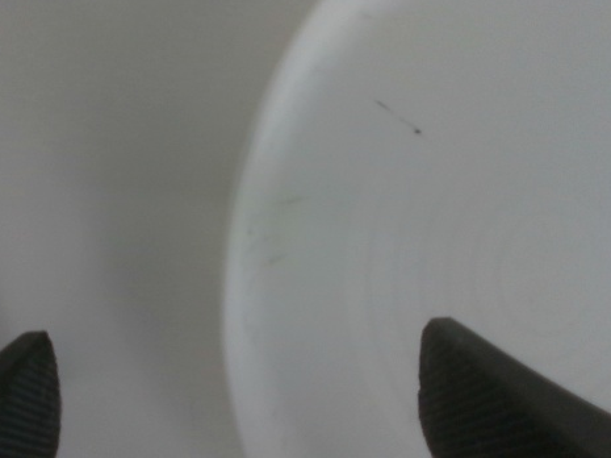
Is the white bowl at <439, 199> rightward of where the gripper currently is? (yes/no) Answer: Yes
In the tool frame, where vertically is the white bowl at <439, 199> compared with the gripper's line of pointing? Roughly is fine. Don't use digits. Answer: Up: seventeen millimetres
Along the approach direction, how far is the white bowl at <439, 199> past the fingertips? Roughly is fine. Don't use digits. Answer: Fifty-two millimetres
